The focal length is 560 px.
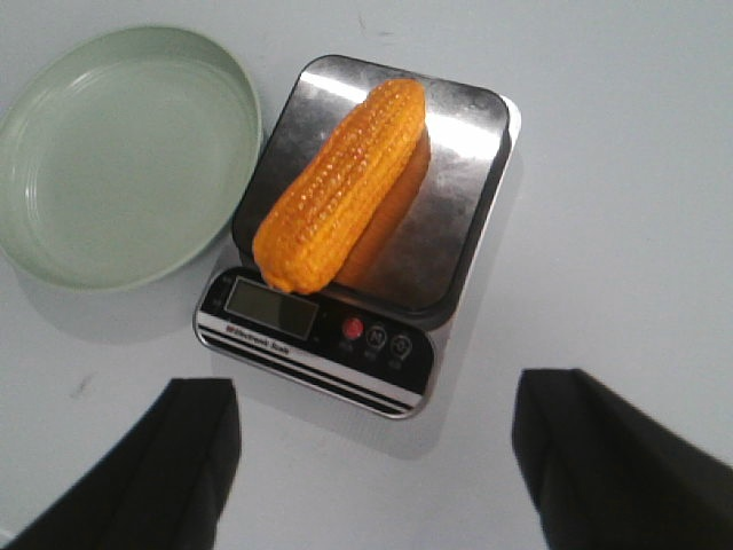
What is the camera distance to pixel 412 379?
302mm

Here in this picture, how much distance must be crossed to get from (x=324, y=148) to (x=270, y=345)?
4.53 inches

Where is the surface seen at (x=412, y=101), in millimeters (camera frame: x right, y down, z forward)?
(27, -88, 309)

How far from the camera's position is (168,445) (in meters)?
0.094

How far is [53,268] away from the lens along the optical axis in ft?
1.215

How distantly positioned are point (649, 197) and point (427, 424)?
0.189 meters

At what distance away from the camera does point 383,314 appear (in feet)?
1.037

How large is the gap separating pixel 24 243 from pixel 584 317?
1.168ft

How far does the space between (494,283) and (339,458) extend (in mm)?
135

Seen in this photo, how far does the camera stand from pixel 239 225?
0.335m

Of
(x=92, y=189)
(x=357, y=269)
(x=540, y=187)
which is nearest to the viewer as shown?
(x=357, y=269)

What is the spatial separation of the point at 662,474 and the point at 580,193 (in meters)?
0.291

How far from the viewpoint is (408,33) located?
40.8 cm

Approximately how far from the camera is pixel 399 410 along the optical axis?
29.8 cm

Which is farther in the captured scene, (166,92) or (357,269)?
(166,92)

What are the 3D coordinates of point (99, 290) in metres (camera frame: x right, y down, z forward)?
(-0.161, 0.017, 0.345)

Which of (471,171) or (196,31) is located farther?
(196,31)

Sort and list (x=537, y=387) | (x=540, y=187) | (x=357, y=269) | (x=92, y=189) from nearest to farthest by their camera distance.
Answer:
(x=537, y=387), (x=357, y=269), (x=540, y=187), (x=92, y=189)

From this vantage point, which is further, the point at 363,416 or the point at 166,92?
the point at 166,92

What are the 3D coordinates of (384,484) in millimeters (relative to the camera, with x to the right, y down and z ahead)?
(12, 122, 311)

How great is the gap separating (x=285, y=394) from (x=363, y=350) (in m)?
0.061

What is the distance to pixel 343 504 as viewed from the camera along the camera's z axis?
0.312 metres

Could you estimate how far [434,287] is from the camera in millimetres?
303
